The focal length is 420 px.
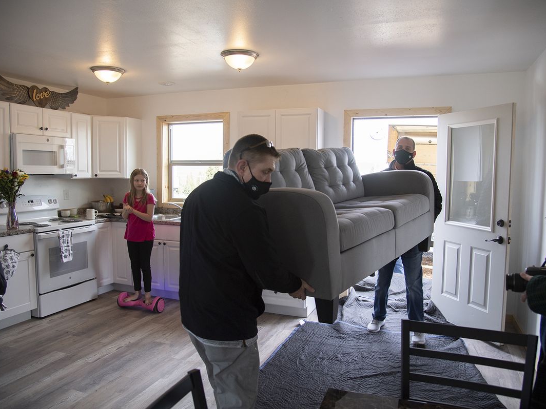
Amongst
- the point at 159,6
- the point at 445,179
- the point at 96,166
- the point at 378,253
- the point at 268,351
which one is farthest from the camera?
the point at 96,166

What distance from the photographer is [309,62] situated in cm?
382

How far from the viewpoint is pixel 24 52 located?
3.54m

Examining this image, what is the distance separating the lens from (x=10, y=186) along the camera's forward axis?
3.97m

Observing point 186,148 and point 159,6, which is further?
point 186,148

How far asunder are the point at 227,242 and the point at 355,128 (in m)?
3.55

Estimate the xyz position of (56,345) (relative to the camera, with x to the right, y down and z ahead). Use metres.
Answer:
(-1.80, 1.18, 3.48)

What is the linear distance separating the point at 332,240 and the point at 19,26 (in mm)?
2756

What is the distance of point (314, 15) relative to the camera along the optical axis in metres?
2.65

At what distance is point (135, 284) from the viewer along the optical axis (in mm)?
4437

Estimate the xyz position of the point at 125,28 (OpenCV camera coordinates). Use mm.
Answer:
(-1043, -1247, 2966)

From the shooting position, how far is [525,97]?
4.01 meters

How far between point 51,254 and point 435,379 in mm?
3846

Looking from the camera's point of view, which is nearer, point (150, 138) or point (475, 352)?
point (475, 352)

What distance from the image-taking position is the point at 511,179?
351cm

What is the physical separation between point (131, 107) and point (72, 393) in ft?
13.1

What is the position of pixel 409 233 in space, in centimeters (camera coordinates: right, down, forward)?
(85, 18, 257)

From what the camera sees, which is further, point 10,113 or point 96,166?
point 96,166

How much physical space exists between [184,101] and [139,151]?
0.94 meters

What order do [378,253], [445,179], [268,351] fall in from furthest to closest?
[445,179], [268,351], [378,253]

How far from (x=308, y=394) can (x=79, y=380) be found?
1599 mm

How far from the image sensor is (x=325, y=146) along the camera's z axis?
4.81 metres

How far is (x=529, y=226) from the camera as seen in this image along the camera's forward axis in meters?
3.62
